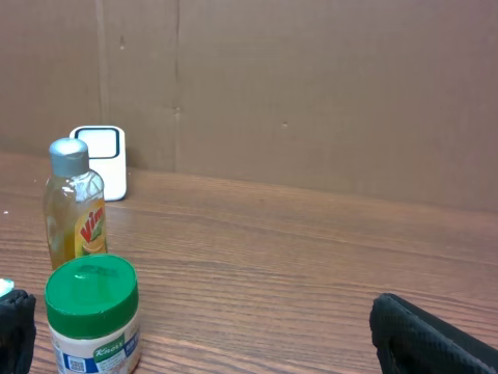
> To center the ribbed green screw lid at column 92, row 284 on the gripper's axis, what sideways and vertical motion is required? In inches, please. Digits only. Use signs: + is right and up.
(-3.4, -3.8)
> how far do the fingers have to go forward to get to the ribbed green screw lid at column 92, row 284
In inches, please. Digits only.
4.8
